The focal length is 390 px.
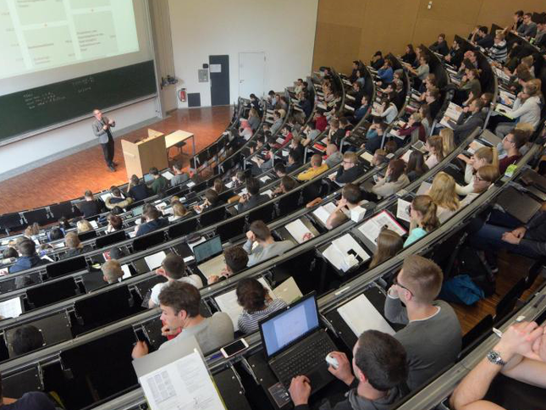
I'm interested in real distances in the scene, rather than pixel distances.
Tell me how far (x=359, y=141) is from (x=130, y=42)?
28.6ft

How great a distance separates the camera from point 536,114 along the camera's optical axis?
6.20 meters

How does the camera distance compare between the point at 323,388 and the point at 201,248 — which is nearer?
the point at 323,388

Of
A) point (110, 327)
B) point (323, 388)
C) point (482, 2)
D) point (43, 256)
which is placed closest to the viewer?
point (323, 388)

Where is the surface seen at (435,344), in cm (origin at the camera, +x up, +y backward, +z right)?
(-83, -231, 96)

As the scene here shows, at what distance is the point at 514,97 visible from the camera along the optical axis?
24.5ft

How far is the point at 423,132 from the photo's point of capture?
23.1 ft

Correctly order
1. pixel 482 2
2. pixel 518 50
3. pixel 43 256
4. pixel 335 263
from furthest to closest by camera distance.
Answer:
pixel 482 2, pixel 518 50, pixel 43 256, pixel 335 263

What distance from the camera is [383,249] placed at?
10.8ft

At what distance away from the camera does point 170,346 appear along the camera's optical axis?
6.65ft

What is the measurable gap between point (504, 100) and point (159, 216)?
21.2 feet

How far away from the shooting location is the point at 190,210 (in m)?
6.97

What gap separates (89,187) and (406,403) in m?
10.5

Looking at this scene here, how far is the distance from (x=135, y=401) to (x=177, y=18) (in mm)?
14732

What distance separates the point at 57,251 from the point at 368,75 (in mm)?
9014

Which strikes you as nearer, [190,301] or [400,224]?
[190,301]

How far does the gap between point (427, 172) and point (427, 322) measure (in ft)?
10.4

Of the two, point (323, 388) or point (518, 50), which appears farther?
point (518, 50)

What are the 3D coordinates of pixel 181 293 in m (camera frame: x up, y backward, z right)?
(-0.58, -2.55, -0.59)

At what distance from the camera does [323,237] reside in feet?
12.7

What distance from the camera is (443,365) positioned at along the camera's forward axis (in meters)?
2.34

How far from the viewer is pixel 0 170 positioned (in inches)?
408

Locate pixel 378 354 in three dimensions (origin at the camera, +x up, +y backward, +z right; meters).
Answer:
(-0.72, -1.87, 0.51)
